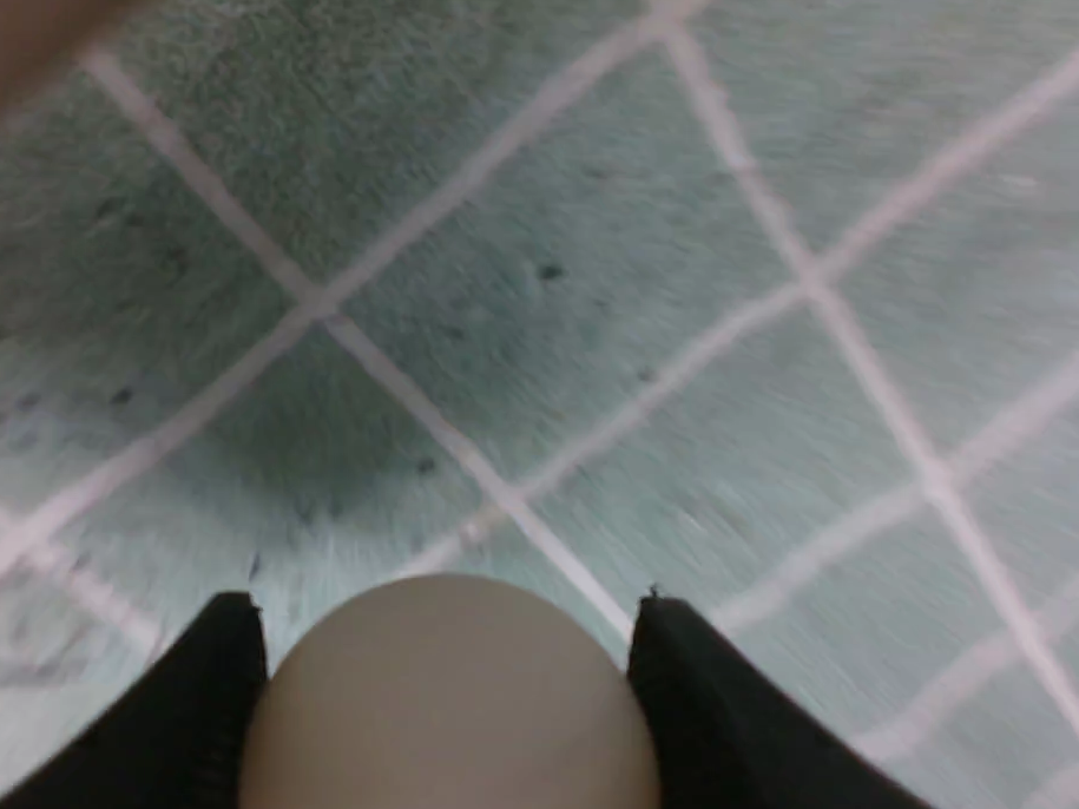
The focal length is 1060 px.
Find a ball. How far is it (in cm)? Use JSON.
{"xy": [447, 709], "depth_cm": 8.9}
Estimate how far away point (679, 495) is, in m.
0.16
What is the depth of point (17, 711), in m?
0.15
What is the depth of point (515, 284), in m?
0.14
